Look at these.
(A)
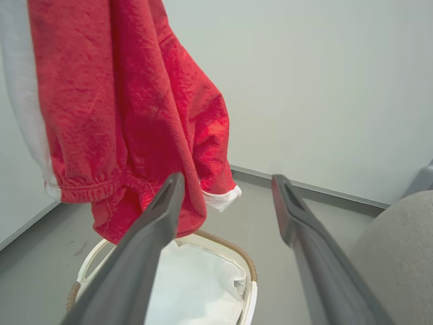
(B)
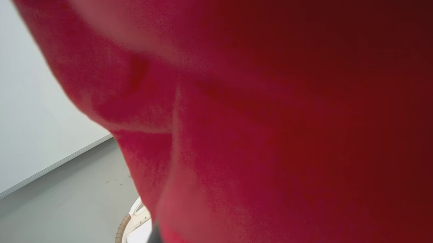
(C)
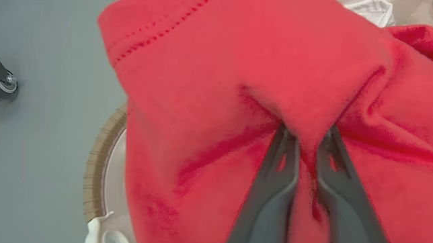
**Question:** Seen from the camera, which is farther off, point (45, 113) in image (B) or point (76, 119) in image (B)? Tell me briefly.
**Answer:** My answer is point (76, 119) in image (B).

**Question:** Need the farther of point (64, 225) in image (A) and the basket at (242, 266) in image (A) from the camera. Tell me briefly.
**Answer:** That would be point (64, 225) in image (A).

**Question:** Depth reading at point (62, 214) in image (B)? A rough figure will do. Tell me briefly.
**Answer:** Somewhere near 48 cm.

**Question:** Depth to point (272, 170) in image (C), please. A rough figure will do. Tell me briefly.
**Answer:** Somewhere near 8 cm.

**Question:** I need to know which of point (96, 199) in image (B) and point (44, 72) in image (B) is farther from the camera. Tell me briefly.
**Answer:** That would be point (96, 199) in image (B).

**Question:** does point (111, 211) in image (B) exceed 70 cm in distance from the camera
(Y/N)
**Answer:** N

